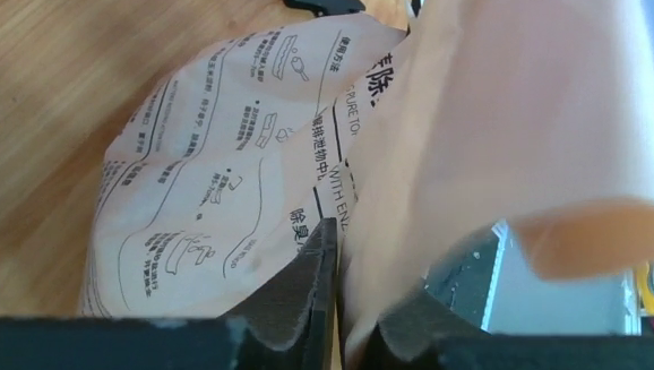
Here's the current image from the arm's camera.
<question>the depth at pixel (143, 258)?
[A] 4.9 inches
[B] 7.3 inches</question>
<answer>[B]</answer>
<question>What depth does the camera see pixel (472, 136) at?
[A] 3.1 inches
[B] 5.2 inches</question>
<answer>[A]</answer>
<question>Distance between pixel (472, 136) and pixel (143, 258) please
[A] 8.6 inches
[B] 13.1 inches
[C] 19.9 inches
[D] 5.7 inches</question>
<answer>[D]</answer>
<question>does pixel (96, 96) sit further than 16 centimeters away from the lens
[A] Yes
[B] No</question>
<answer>[A]</answer>
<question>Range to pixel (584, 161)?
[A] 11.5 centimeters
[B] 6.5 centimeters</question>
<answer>[B]</answer>
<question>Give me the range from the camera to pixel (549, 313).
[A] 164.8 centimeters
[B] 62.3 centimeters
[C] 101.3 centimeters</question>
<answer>[B]</answer>
